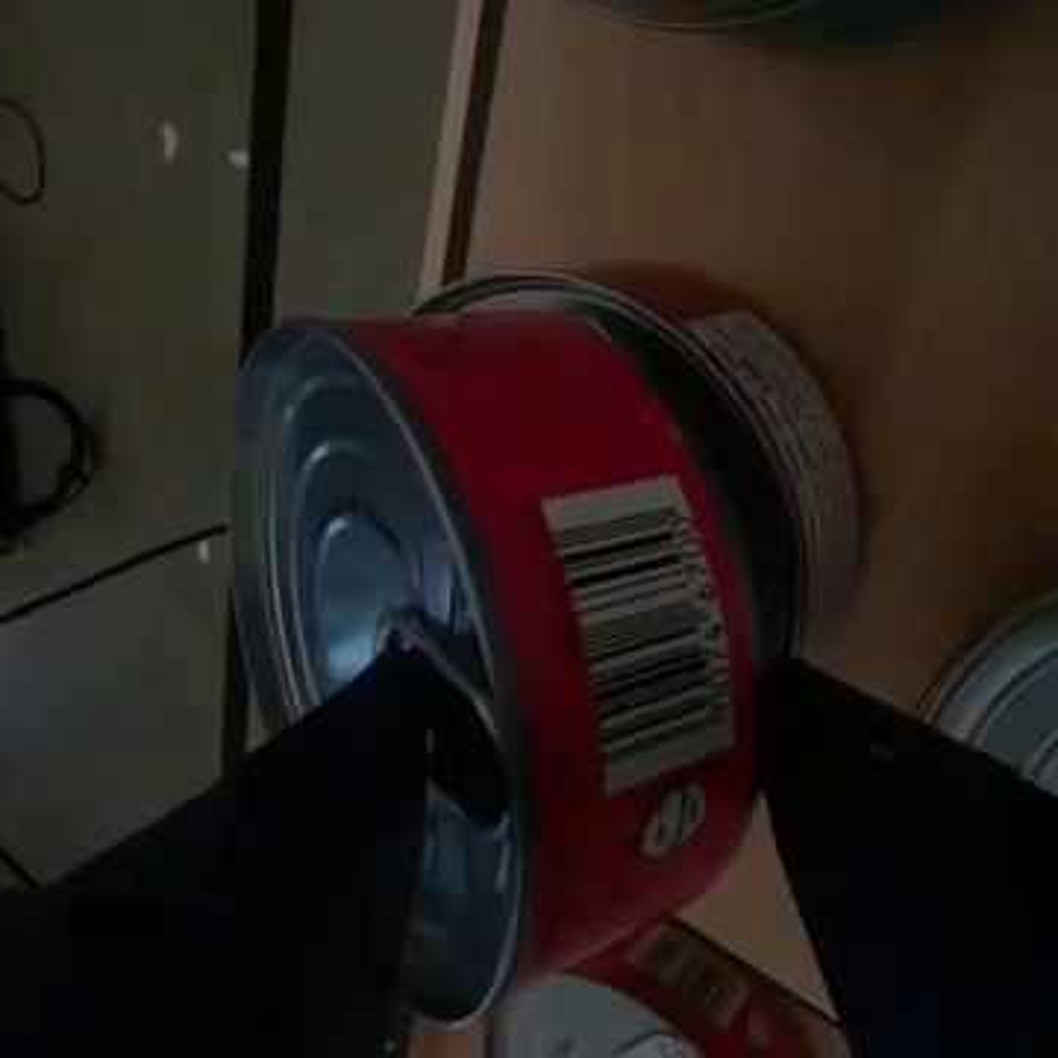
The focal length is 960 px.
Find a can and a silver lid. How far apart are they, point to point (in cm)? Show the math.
Can: pixel (474, 515), depth ≈ 8.9 cm
Silver lid: pixel (357, 559), depth ≈ 11.6 cm
Offset in the image plane ≈ 1.6 cm
Depth offset = 11.6 − 8.9 = 2.7 cm
Straight-line distance = √(offset in the image plane² + depth offset²) = √(1.6² + 2.7²) = 3.1 cm
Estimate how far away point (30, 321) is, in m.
1.913
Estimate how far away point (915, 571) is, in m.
0.146
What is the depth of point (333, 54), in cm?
128.7
